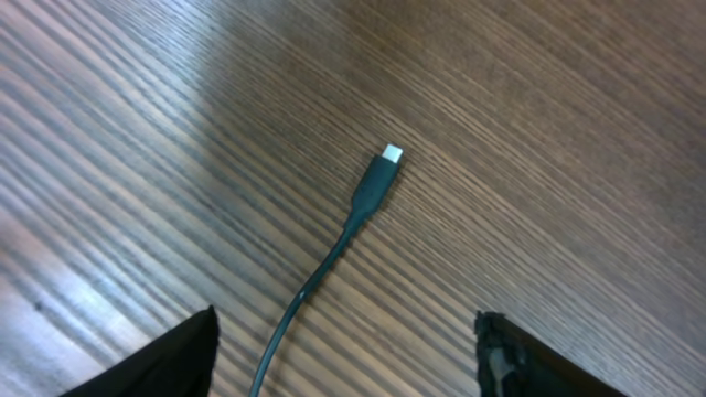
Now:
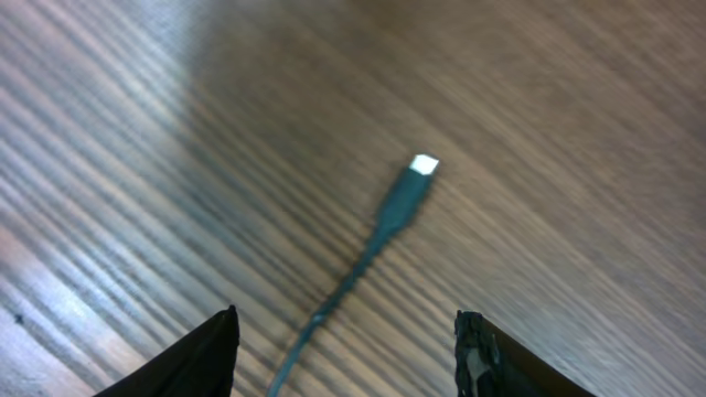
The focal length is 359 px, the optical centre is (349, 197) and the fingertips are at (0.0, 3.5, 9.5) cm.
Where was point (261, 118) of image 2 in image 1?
[247, 118]
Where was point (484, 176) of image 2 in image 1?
[449, 161]
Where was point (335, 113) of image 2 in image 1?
[312, 110]
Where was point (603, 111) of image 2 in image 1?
[559, 99]
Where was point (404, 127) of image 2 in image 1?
[374, 120]
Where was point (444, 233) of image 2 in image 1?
[415, 213]
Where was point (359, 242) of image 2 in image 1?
[338, 226]
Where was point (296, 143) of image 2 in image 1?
[278, 139]
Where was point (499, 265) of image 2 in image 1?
[467, 241]
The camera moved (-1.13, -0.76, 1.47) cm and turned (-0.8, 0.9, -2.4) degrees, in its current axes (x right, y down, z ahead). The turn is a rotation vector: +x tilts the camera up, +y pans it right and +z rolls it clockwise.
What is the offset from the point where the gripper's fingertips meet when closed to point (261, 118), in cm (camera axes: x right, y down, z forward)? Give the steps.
In image 1: (247, 118)
Lens distortion: small
Without the rotation = (247, 118) rotated by (0.8, -0.9, 2.4) degrees = (244, 108)
Disparity in x = 244 - 261 = -17 px
Pixels from centre = 244 - 349 = -105 px
Depth = (focal length × move right - pixels from centre × move ahead) / disparity = (359 × (-1.13) - (-105) × 1.47) / (-17) = (-405.67 - (-154.35)) / (-17) = -251.32 / (-17) = 14.8 cm
Right of the camera = (x - centre x) × depth / focal length = (261 - 349) × 14.8 / 359 = -3.6 cm
Down from the camera = (y - centre y) × depth / focal length = (118 - 197) × 14.8 / 359 = -3.3 cm
Offset = (right, down, depth) - fingertips = (-3.6, -3.3, 14.8) - (0.0, 3.5, 9.5) = (-3.6, -6.8, 5.3) cm
Between the fingers? no
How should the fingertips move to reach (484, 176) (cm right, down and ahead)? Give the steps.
In image 1: (449, 161)
Lens distortion: small
Without the rotation = (449, 161) rotated by (0.8, -0.9, 2.4) degrees = (445, 160)
Disparity in x = 445 - 484 = -39 px
Pixels from centre = 445 - 349 = 96 px
Depth = (focal length × move right - pixels from centre × move ahead) / disparity = (359 × (-1.13) - 96 × 1.47) / (-39) = (-405.67 - 141.12) / (-39) = -546.79 / (-39) = 14.0 cm
Right of the camera = (x - centre x) × depth / focal length = (484 - 349) × 14.0 / 359 = 5.3 cm
Down from the camera = (y - centre y) × depth / focal length = (176 - 197) × 14.0 / 359 = -0.8 cm
Offset = (right, down, depth) - fingertips = (5.3, -0.8, 14.0) - (0.0, 3.5, 9.5) = (5.3, -4.3, 4.5) cm
Between the fingers? no
